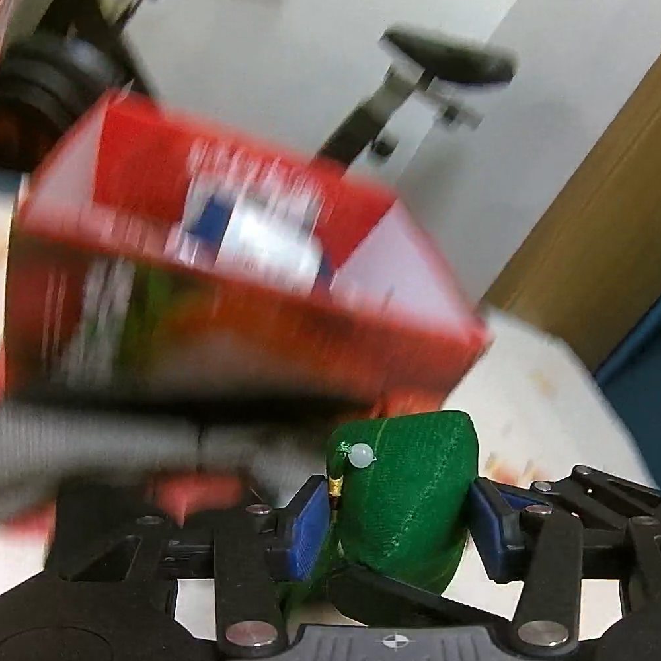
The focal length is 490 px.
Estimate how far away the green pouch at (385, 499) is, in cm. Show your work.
True size ~ 3.6 cm
Endpoints: (338, 497), (466, 503)
Size in the image = sqrt((466 - 338)**2 + (503 - 497)**2) = 128 px
Distance from the camera = focal length * true size / size in the image = 490 * 3.6 / 128 = 13.8 cm
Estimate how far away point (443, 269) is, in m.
0.40
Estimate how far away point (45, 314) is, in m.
0.21
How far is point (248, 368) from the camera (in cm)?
27.5
